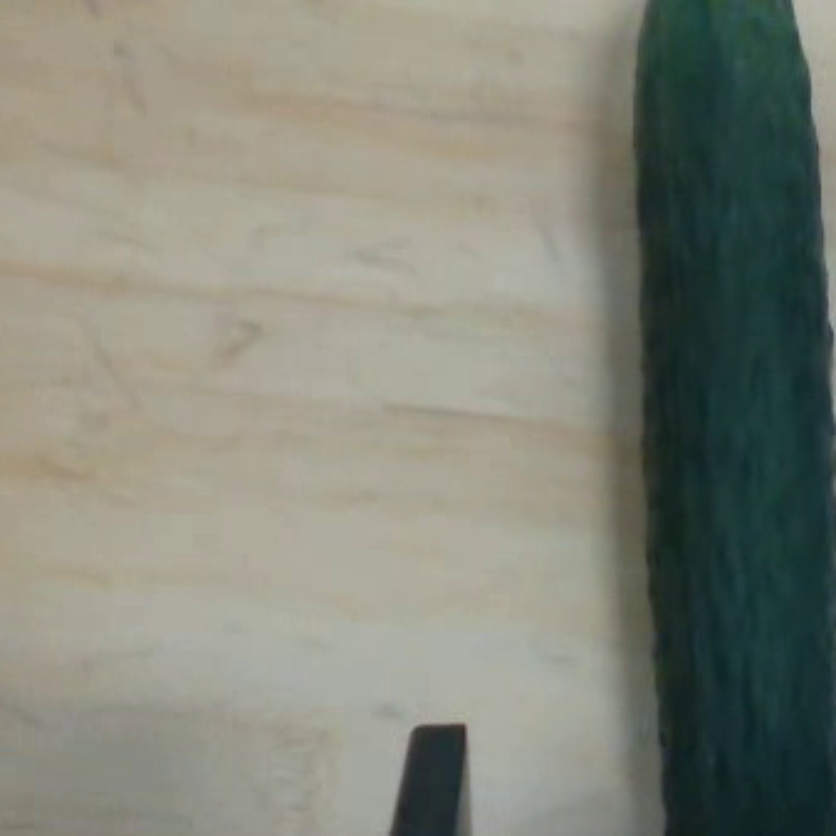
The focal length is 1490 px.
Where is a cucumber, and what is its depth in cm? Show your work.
Position in the image: (738, 414)
Endpoints: (648, 505), (833, 497)
Apparent size = √((833 − 648)² + (505 − 497)²) = 185 px
Physical size ≈ 3.7 cm
Distance = focal length × physical size / apparent size = 1490 × 3.7 / 185 = 29.8 cm
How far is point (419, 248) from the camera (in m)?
0.337
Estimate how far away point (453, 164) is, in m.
0.343
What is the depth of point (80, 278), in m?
0.332
